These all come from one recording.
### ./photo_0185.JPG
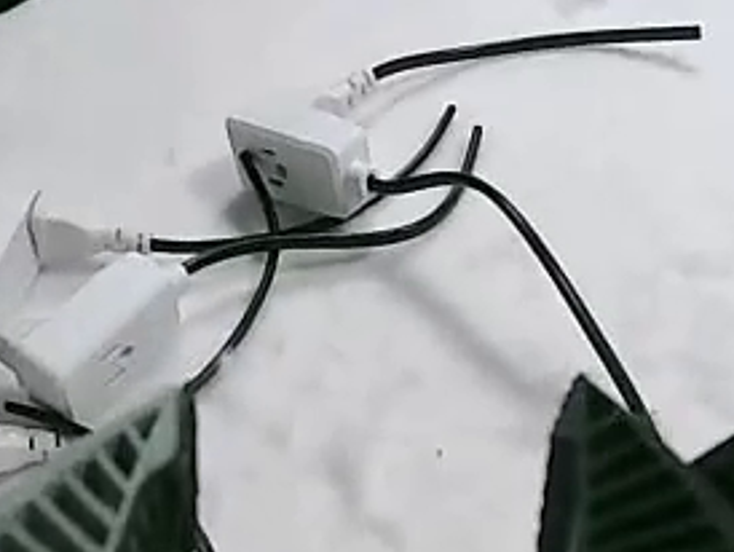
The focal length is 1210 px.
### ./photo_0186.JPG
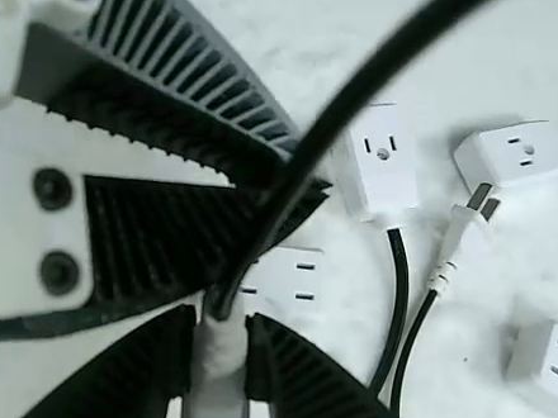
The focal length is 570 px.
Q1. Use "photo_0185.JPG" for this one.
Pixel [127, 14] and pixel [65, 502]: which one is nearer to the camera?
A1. pixel [65, 502]

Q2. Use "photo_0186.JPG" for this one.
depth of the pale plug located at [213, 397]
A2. 12 centimetres

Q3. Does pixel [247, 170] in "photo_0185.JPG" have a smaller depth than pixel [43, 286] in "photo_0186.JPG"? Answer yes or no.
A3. no

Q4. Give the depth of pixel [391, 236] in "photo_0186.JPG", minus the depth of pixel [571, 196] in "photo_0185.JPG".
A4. -14 centimetres

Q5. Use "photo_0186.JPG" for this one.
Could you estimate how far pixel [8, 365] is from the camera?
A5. 20 centimetres

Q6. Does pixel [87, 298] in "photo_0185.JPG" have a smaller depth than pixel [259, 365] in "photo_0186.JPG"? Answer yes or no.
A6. no

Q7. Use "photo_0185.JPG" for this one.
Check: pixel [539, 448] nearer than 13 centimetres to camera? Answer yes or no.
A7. no

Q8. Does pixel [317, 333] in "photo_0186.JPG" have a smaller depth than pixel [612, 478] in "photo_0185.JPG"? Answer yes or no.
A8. no

